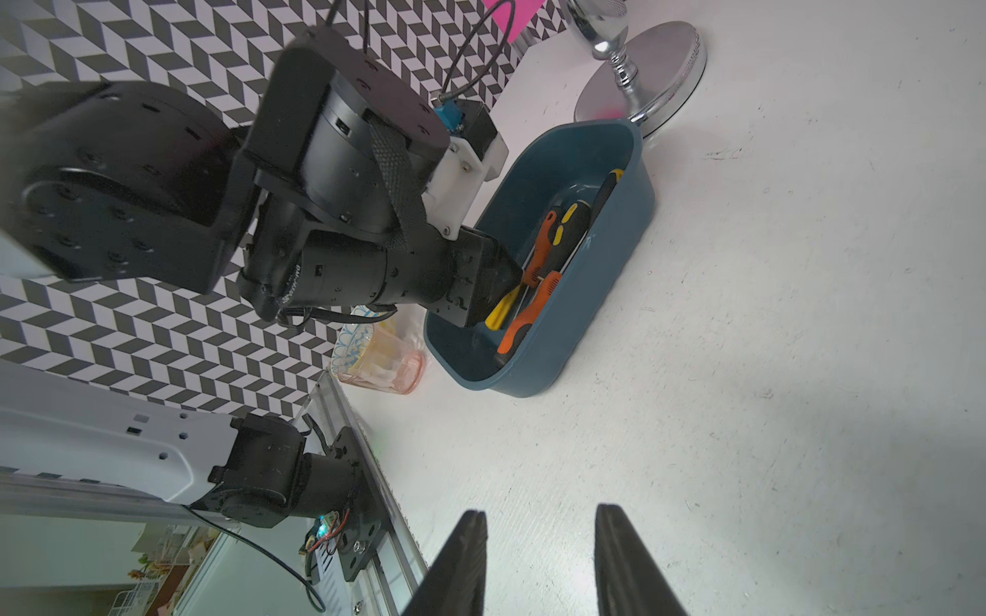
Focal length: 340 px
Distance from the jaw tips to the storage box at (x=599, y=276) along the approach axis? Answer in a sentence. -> Along the gripper's pointing direction, the storage box at (x=599, y=276) lies ahead of the fingertips by 19.8 centimetres.
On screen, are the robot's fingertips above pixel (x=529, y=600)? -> Yes.
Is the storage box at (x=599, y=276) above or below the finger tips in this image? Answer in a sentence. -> In the image, the storage box at (x=599, y=276) is above the finger tips.
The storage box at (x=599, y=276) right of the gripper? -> yes
